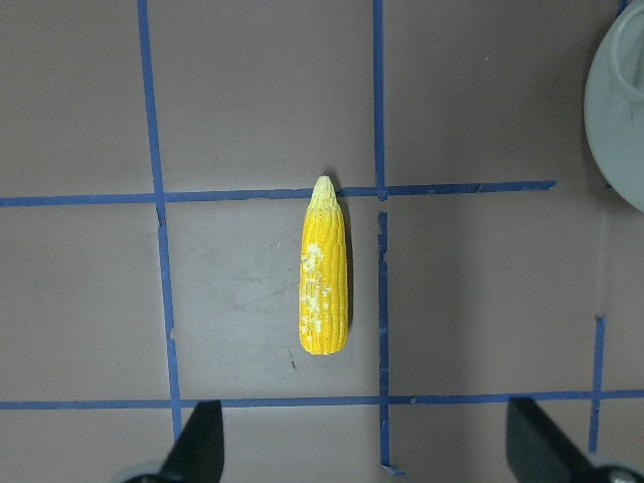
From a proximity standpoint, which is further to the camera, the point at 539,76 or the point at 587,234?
the point at 587,234

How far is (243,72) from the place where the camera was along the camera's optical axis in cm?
47.6

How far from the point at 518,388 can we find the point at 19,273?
579 mm

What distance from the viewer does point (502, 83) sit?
1.554 feet

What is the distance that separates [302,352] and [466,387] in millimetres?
193

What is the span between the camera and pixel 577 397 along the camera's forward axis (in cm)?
54.2

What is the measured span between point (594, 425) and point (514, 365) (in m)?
0.124

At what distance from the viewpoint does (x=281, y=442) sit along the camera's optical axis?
1.836 ft

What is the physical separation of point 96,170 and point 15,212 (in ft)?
0.341

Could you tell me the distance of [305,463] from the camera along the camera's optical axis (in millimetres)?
565

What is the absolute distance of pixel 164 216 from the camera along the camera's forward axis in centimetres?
50.9

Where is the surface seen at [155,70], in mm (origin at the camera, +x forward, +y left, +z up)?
(477, 177, 172)

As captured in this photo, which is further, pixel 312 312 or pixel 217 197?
pixel 217 197

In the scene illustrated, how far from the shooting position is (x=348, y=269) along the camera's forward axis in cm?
51.7

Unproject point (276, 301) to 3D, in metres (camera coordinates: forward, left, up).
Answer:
(0.525, 0.060, -0.068)

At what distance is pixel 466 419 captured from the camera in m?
0.549

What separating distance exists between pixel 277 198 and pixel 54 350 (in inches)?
12.37

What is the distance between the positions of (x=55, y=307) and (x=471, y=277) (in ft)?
1.529

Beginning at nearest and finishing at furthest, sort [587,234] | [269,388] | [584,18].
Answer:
[584,18]
[587,234]
[269,388]

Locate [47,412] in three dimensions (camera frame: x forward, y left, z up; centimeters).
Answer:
(55.6, 33.5, -20.4)

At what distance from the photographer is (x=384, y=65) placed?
47.2 cm

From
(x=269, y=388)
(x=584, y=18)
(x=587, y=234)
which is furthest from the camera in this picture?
(x=269, y=388)
